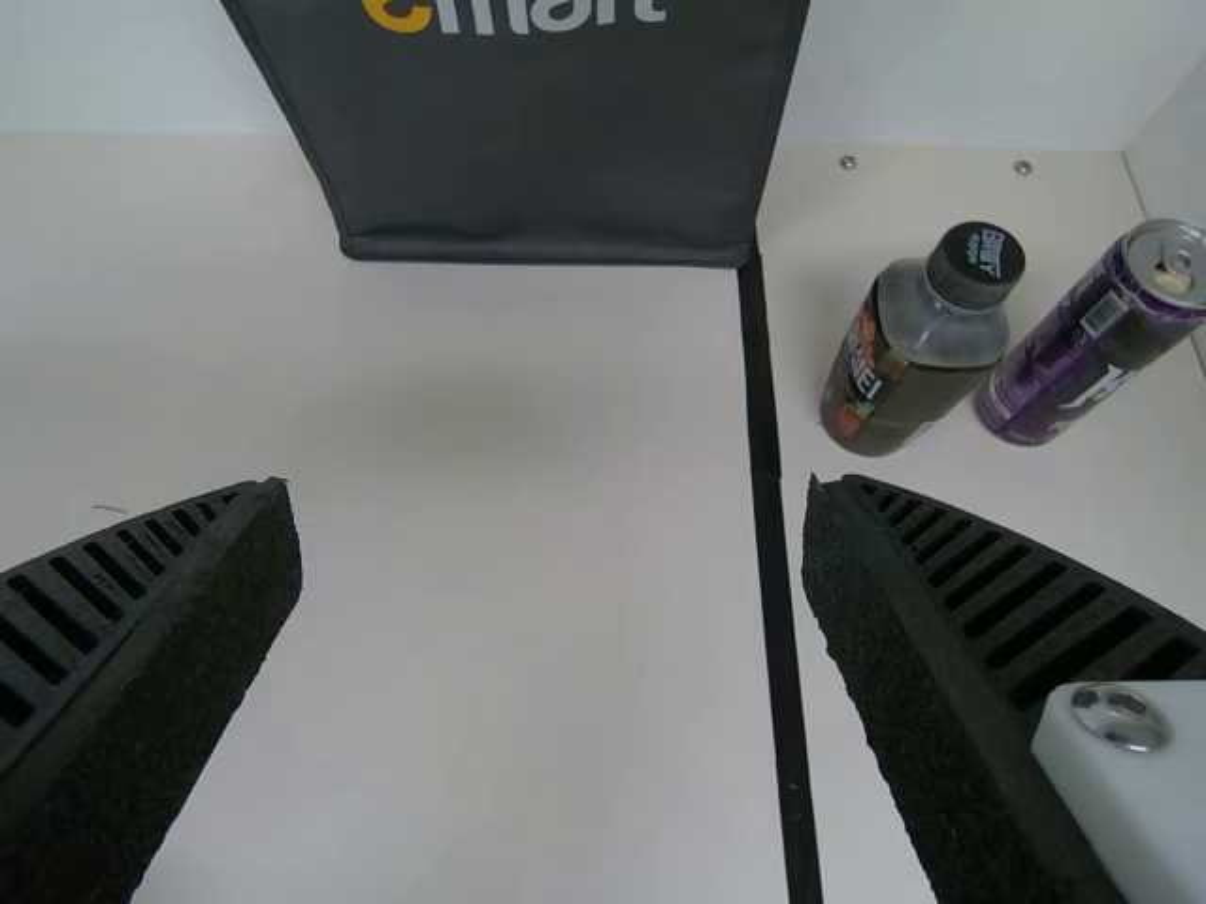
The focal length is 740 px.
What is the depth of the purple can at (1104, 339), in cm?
39.5
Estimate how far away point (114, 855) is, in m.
0.069
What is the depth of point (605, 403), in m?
0.496
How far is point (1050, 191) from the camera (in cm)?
59.0
